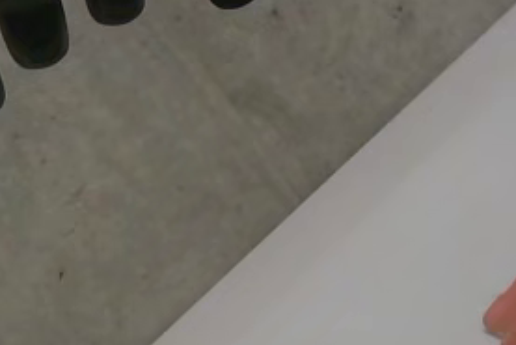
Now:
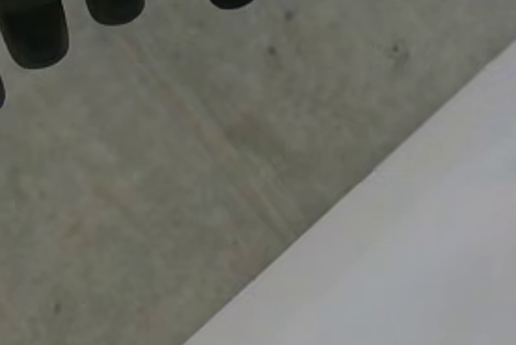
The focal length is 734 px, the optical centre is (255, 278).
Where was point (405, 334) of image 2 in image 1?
[414, 289]
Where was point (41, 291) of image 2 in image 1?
[45, 258]
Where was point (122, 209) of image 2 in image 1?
[124, 174]
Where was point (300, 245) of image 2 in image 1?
[306, 209]
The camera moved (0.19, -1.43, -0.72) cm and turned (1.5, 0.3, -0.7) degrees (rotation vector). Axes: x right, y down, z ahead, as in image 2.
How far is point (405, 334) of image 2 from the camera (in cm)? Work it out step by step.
In image 1: (414, 289)
Lens distortion: small
Corrected for the turn = (414, 289) rotated by (-1.5, -0.3, 0.7) degrees = (410, 310)
Disparity in y = 310 - 334 = -24 px
Pixels from centre = 310 - 278 = 32 px
Depth = (focal length × move down - pixels from centre × move ahead) / disparity = (734 × (-1.43) - 32 × (-0.72)) / (-24) = (-1049.62 - (-23.04)) / (-24) = -1026.58 / (-24) = 42.8 cm
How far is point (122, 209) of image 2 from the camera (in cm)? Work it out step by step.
In image 1: (124, 174)
Lens distortion: small
Corrected for the turn = (124, 174) rotated by (-1.5, -0.3, 0.7) degrees = (122, 192)
Disparity in y = 192 - 209 = -17 px
Pixels from centre = 192 - 278 = -86 px
Depth = (focal length × move down - pixels from centre × move ahead) / disparity = (734 × (-1.43) - (-86) × (-0.72)) / (-17) = (-1049.62 - 61.92) / (-17) = -1111.54 / (-17) = 65.4 cm
